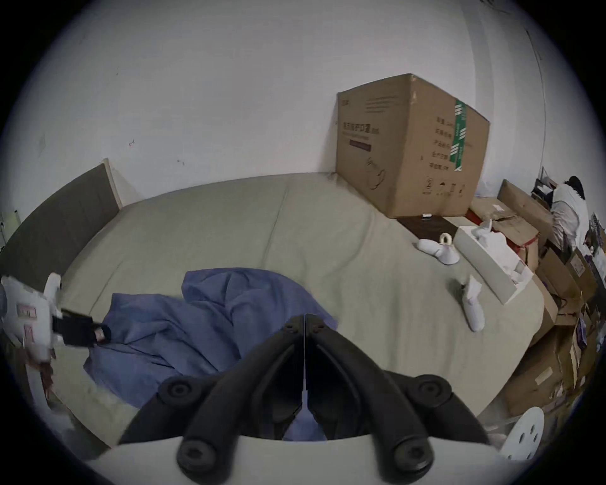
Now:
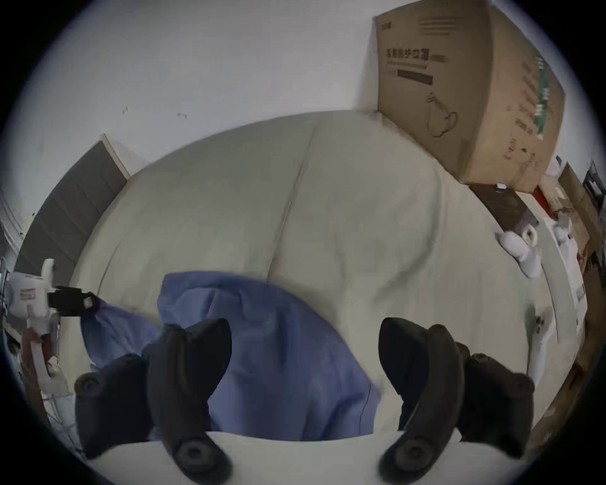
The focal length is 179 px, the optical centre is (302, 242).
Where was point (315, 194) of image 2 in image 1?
[288, 228]
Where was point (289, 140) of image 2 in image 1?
[269, 194]
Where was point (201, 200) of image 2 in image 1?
[209, 228]
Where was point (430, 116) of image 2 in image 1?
[368, 175]
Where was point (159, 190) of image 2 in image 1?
[165, 218]
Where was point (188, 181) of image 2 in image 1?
[194, 215]
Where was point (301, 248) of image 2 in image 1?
[282, 254]
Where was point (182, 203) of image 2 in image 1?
[192, 229]
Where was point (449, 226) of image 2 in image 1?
[372, 242]
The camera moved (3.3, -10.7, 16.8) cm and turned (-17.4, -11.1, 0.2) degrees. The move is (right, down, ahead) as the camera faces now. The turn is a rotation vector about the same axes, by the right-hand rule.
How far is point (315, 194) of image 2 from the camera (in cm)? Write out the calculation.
Same point in image 1: (288, 228)
Lens distortion: small
Without the rotation = (288, 228) rotated by (17.4, 11.1, -0.2) degrees = (323, 170)
Parallax in y = 170 − 194 = -24 px
Pixels from centre = 170 − 242 = -72 px
Depth = (focal length × move down − pixels from centre × move ahead) ÷ parallax = (179 × (-10.7) − (-72) × 16.8) ÷ (-24) = (-1915.3 − (-1209.6)) ÷ (-24) = -705.7 ÷ (-24) = 29.4 cm
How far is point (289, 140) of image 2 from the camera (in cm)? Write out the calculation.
Same point in image 1: (269, 194)
Lens distortion: too large to triangulate
Depth by eye ≈ 45.7 cm
